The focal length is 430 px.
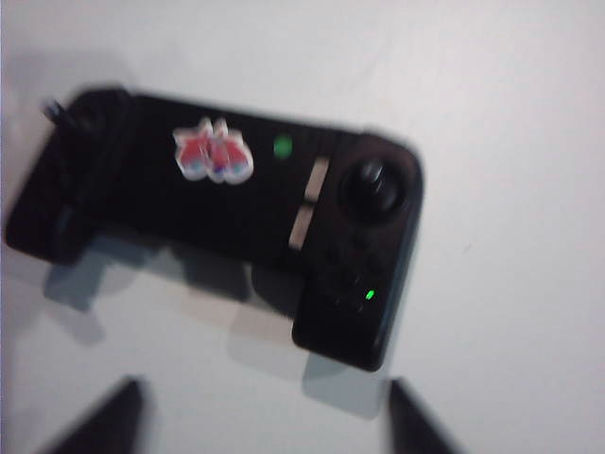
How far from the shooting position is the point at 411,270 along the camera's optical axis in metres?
0.217

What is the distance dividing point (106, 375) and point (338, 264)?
0.161 meters

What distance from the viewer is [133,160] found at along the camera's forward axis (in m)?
0.240

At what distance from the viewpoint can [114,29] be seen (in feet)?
0.989

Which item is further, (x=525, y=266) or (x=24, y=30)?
(x=24, y=30)

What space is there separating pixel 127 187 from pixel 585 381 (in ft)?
0.794

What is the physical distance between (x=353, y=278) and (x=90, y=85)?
0.236m

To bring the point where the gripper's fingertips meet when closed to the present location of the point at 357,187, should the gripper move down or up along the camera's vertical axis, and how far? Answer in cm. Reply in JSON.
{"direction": "up", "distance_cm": 5.5}

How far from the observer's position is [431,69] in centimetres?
23.4

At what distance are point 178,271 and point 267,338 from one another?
0.219 feet

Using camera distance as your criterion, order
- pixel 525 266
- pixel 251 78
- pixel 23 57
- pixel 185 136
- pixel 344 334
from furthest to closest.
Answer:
pixel 23 57
pixel 251 78
pixel 185 136
pixel 525 266
pixel 344 334

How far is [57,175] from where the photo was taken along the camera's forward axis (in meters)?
0.235

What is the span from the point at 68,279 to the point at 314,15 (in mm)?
223

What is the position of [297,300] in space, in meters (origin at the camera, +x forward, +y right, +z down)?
(0.227, -0.006, 0.039)

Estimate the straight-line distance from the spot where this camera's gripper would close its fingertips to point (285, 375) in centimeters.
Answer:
13.5

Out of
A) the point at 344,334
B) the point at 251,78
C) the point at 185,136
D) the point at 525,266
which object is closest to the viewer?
the point at 344,334

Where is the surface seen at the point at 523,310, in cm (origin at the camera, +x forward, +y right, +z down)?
(20.0, 9.9, 3.9)

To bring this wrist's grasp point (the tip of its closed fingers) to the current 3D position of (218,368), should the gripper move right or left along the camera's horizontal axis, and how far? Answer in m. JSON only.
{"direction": "left", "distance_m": 0.040}

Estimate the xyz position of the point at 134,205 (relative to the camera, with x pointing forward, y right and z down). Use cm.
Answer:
(23.3, -9.4, -1.1)

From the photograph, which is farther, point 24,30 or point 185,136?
point 24,30

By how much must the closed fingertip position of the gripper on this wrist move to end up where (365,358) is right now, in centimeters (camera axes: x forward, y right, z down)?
(8.0, 3.2, 1.7)

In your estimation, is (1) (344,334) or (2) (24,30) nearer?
(1) (344,334)

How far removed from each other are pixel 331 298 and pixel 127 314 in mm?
138

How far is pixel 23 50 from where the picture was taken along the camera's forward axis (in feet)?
1.057

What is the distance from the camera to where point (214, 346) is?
23.8cm

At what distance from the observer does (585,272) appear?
0.195 metres

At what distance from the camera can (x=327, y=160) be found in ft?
0.712
